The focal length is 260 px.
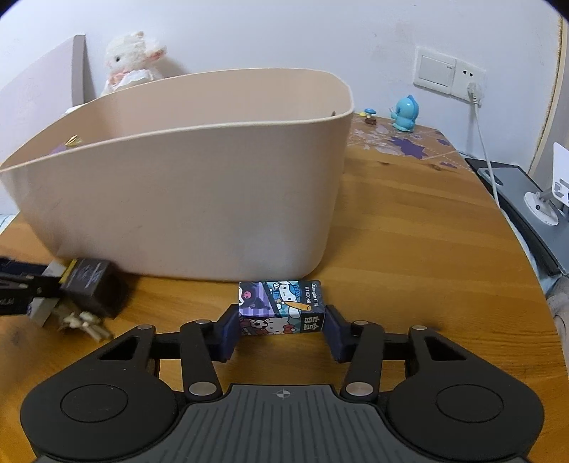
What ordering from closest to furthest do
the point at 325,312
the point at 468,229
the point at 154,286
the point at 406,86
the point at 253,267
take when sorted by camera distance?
the point at 325,312 < the point at 253,267 < the point at 154,286 < the point at 468,229 < the point at 406,86

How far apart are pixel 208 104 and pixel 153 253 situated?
0.195 m

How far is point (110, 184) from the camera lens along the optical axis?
0.109 meters

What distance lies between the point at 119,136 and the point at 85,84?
0.466 metres

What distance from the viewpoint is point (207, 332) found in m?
0.098

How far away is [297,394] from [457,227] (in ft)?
0.830

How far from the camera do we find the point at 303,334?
154mm

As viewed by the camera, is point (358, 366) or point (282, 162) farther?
point (282, 162)

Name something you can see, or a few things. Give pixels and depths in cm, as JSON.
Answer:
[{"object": "blue figurine", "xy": [404, 114], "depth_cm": 39.6}, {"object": "small cartoon-printed box", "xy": [281, 306], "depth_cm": 13.0}]

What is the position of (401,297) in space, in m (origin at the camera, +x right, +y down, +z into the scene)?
(0.083, 0.034, 0.175)

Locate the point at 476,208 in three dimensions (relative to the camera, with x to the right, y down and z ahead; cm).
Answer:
(23.1, -5.0, 25.7)

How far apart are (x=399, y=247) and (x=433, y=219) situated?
6.6 cm

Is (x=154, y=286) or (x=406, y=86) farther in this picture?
(x=406, y=86)

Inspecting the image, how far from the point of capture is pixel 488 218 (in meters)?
0.246

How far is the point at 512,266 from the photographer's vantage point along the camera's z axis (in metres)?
0.192

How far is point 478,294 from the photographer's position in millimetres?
173

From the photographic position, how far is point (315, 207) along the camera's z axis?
0.429 ft

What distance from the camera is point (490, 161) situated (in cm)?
43.8
